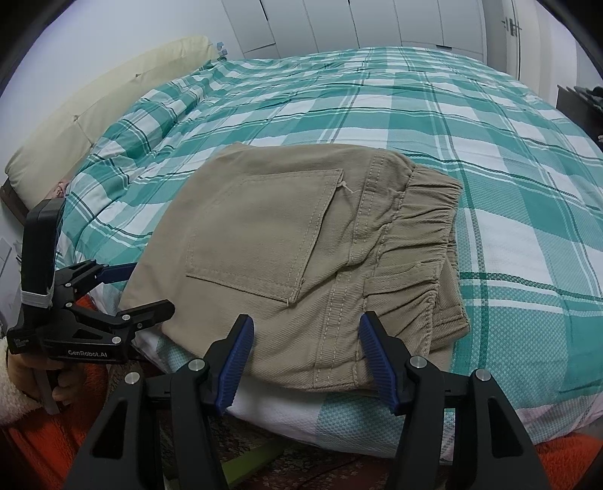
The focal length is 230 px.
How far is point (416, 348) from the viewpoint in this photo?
0.343 ft

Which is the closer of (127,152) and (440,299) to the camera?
(440,299)

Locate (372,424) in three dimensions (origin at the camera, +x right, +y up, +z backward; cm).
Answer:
(4.1, -10.0, -11.0)

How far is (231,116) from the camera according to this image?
1.708 ft

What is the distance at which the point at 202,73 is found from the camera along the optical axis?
32.65 inches

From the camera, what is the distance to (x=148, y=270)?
189 millimetres

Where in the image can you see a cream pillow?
[94, 112]

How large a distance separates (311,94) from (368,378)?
0.588m

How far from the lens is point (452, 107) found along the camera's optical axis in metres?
0.310

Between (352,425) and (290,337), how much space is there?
0.070 m

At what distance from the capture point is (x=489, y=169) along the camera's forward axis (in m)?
0.202

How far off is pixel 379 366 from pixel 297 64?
4.332 feet

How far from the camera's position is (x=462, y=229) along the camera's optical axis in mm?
164

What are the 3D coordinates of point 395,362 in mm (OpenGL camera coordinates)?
(34, -38, -75)

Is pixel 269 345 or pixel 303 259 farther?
pixel 303 259

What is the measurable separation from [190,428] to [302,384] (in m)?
0.084

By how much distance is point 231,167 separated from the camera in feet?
0.766

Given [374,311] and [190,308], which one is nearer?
[374,311]
